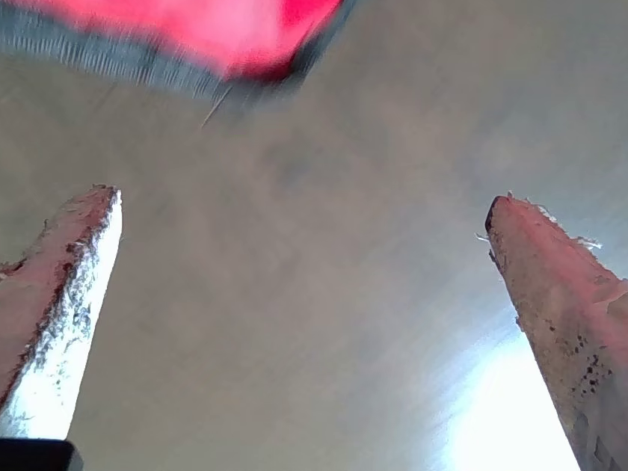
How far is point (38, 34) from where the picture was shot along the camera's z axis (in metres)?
0.154

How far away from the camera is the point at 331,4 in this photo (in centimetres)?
15.6

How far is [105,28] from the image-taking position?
0.507 ft

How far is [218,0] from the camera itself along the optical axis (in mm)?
150

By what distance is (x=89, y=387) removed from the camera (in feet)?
0.879

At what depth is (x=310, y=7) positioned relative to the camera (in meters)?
0.156
